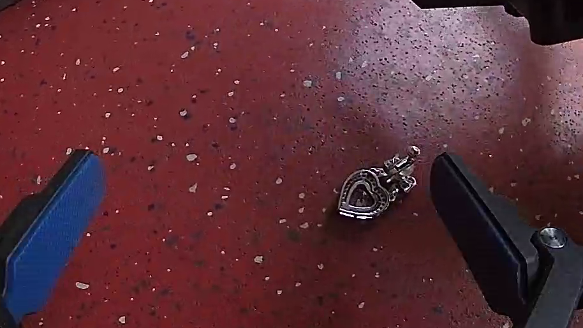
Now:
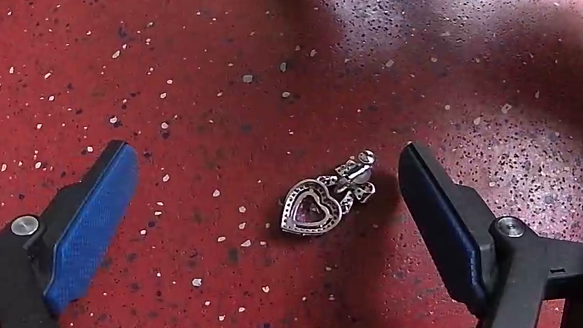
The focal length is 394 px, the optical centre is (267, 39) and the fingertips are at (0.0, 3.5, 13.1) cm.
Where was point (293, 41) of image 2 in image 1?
[346, 53]
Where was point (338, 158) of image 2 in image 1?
[385, 154]
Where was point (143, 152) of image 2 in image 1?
[211, 142]
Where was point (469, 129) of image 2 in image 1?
[494, 137]
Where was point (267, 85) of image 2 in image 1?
[325, 90]
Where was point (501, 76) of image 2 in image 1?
[522, 94]
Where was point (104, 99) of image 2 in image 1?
[174, 94]
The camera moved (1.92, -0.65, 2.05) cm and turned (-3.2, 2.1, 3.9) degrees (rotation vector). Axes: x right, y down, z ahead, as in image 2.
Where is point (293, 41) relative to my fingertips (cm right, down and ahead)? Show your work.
Match in image 1: (346, 53)
Lens distortion: small
With the camera's turn undone = (346, 53) rotated by (3.2, -2.1, -3.9) degrees = (331, 26)
Disparity in x = 331 - 293 = 38 px
Pixels from centre = 331 - 267 = 64 px
Depth = (focal length * move right - pixels from centre * move ahead) / disparity = (394 * 1.92 - 64 * 2.05) / 38 = (756.48 - 131.2) / 38 = 625.28 / 38 = 16.5 cm
Right of the camera = (x - centre x) * depth / focal length = (293 - 267) * 16.5 / 394 = 1.1 cm
Down from the camera = (y - centre y) * depth / focal length = (41 - 39) * 16.5 / 394 = 0.1 cm
Offset = (right, down, depth) - fingertips = (1.1, 0.1, 16.5) - (0.0, 3.5, 13.1) = (1.1, -3.4, 3.4) cm
Would closing now pinch that exact spot? no
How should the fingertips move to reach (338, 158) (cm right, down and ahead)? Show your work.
Match in image 1: (385, 154)
Lens distortion: too large to triangulate
Depth by eye ~ 12.8 cm
Right of the camera ~ 2.4 cm
Down from the camera ~ 4.0 cm
Offset = (right, down, depth) - fingertips = (2.4, 4.0, 12.8) - (0.0, 3.5, 13.1) = (2.4, 0.5, -0.3) cm
Would closing now pinch that exact spot? maybe
